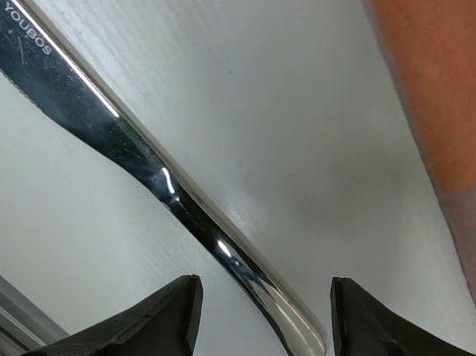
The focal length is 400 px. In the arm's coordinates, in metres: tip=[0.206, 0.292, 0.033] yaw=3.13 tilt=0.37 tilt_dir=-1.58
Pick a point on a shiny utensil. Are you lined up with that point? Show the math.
Shiny utensil: at (8, 28)
Where the gripper would land: (266, 257)
Offset right in the image: about -0.078 m
Offset up in the image: about 0.086 m
Image right, in the arm's axes = (cos(yaw), sin(yaw)) = (cos(3.13), sin(3.13)) = (-1.000, 0.012)
Image up, in the arm's axes = (-sin(yaw), cos(yaw)) = (-0.012, -1.000)
Move = offset right * image right + offset up * image up = -0.078 * (-1.000, 0.012) + 0.086 * (-0.012, -1.000) = (0.077, -0.087) m
Target = tip + move = (0.206, 0.292) + (0.077, -0.087) = (0.283, 0.205) m
Distance to move = sqrt(0.077^2 + (-0.087)^2) = 0.116 m
Lined up (within 0.02 m)? 0.116 >= 0.02, so no
